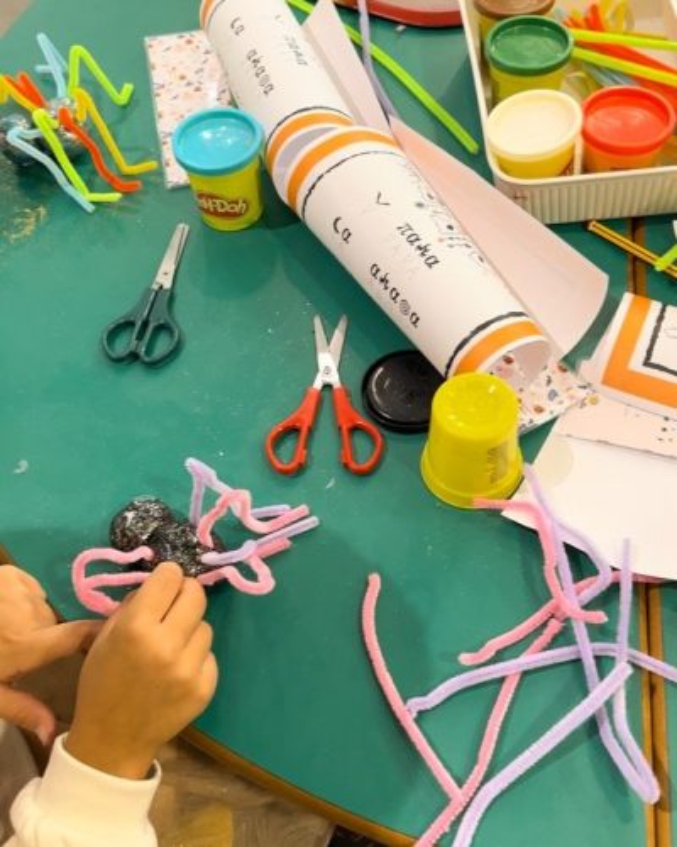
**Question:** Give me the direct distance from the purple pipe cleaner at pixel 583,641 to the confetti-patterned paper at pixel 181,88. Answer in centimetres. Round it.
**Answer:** 63 cm

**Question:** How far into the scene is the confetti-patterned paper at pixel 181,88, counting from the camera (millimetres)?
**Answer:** 1228 mm

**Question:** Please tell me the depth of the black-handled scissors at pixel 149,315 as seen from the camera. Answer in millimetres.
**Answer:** 1065 mm

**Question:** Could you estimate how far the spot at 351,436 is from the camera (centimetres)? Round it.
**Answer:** 99 cm

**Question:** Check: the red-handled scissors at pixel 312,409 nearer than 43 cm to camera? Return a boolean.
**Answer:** false

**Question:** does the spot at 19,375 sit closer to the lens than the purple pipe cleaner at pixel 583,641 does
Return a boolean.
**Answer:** false

